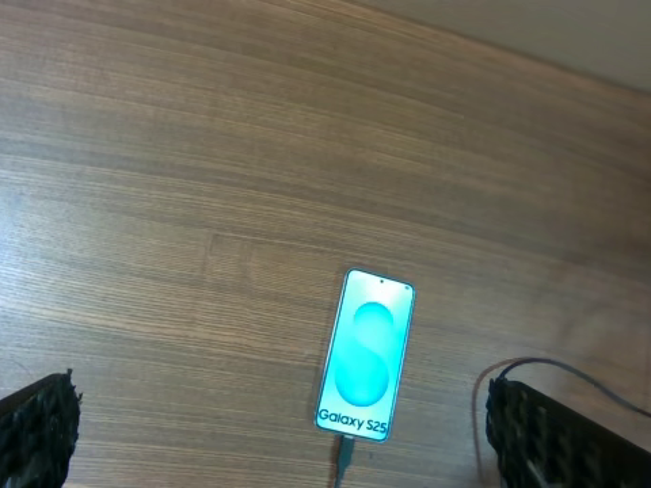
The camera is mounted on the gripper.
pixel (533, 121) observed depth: 0.523 m
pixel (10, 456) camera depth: 0.070 m
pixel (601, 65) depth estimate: 0.549 m
